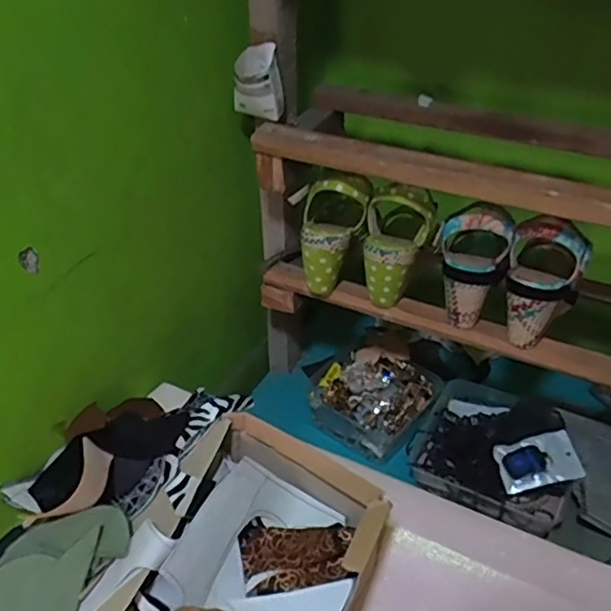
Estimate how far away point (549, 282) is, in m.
0.65
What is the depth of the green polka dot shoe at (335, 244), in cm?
76.3
